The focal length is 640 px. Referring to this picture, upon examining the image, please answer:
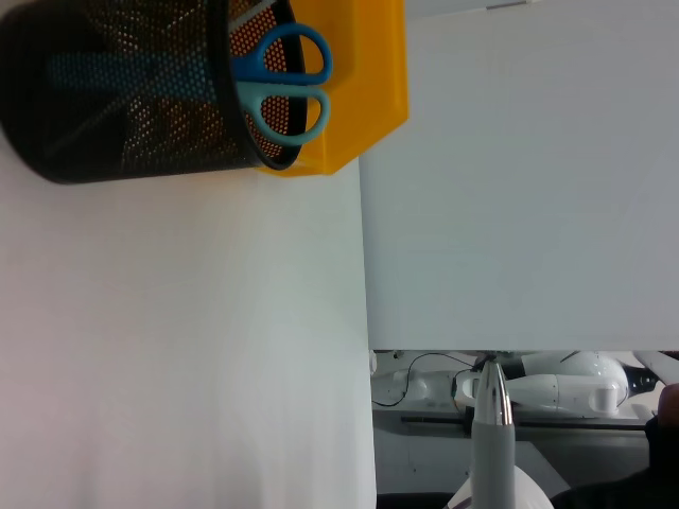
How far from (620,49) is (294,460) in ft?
1.825

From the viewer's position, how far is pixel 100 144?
261 millimetres

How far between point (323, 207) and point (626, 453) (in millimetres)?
1528

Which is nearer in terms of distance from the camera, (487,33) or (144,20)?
(144,20)

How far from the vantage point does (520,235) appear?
2.473 ft

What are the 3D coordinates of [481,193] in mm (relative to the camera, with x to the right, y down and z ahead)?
(176, -76, 766)

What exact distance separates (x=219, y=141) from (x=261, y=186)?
255 mm

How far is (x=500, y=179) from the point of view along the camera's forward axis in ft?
2.490

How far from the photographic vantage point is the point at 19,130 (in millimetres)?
260

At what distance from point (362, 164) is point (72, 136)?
0.573 m

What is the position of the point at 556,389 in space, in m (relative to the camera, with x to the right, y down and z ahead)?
(0.600, 0.355, 1.741)

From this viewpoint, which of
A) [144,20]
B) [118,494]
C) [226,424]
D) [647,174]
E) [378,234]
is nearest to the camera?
[144,20]

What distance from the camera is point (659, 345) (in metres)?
0.712

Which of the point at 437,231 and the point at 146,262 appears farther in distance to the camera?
the point at 437,231

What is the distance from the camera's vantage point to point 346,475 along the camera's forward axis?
0.676 meters

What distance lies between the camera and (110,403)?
0.316m

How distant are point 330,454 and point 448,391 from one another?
121.1 centimetres

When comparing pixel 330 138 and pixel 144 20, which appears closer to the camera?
pixel 144 20

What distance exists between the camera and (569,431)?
6.033ft

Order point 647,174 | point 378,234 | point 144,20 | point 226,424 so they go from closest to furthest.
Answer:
point 144,20
point 226,424
point 647,174
point 378,234

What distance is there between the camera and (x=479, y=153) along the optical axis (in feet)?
2.513

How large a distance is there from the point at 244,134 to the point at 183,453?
0.712 feet

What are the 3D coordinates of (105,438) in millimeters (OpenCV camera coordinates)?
(-108, 87, 311)
